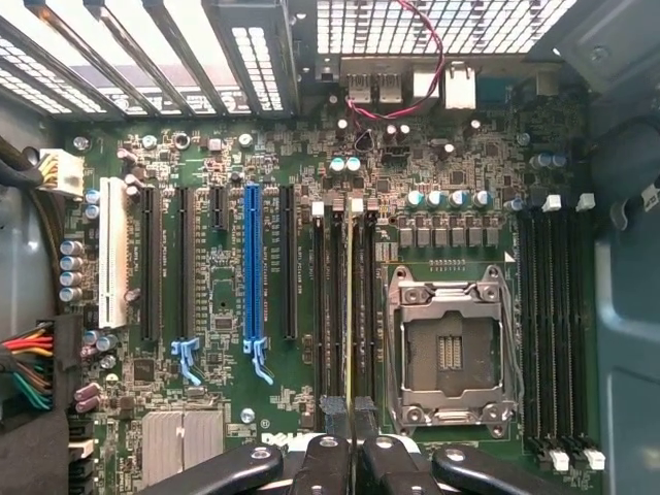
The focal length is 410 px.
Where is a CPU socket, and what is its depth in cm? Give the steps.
Pixel: (450, 332)
Edges: (450, 282), (451, 425)
Span in the image = √((451 - 450)² + (425 - 282)²) = 143 px
Real span ≈ 8.4 cm
Depth = focal length × real span / span in the image = 410 × 8.4 / 143 = 24.1 cm
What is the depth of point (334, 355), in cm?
24.0
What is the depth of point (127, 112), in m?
0.24
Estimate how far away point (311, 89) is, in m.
0.24
